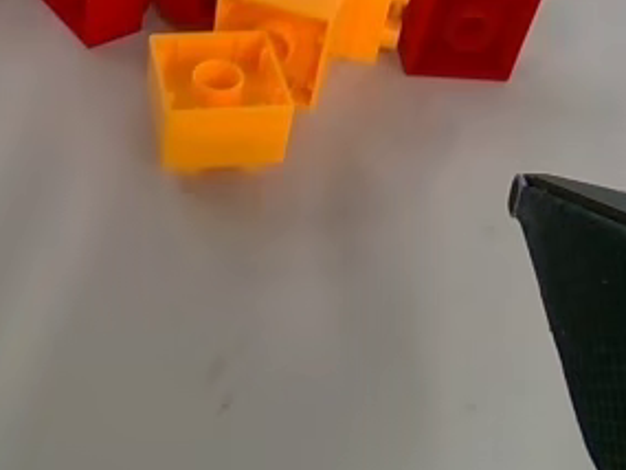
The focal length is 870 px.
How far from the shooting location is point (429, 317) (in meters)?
0.201

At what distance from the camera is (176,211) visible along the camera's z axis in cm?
20.9

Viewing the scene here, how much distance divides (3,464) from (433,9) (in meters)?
0.162

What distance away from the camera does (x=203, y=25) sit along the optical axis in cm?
24.3

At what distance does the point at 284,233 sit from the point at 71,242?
51mm

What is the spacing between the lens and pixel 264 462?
0.564 feet

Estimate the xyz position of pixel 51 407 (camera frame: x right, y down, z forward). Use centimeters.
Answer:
(-5.2, 3.4, 17.1)

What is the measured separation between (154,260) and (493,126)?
0.105 m

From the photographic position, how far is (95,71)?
23.9cm

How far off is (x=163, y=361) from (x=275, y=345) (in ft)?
0.080

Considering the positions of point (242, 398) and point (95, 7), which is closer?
point (242, 398)

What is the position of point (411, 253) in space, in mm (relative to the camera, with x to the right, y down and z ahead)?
(23, 4, 212)

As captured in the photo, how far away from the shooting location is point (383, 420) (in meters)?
0.182

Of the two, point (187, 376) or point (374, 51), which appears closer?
point (187, 376)

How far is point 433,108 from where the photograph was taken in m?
0.249

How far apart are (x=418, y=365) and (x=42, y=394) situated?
0.258ft

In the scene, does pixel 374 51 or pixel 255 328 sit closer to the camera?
pixel 255 328

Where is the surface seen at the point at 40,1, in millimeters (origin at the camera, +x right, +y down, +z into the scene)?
(-84, -73, 256)

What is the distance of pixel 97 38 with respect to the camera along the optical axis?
243 millimetres

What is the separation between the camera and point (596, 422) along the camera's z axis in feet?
0.302

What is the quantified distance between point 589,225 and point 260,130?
12.7cm
